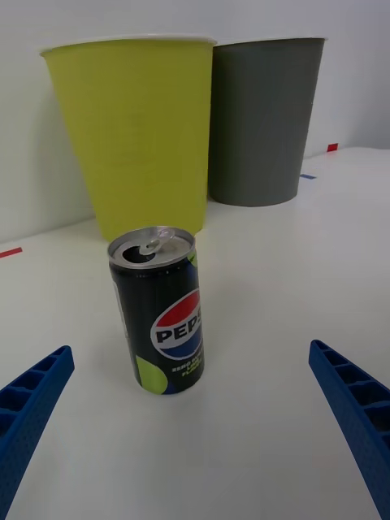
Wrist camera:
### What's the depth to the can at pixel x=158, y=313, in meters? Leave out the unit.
0.182

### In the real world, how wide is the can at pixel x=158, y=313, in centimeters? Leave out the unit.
5.0

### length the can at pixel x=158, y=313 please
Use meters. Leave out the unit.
0.113

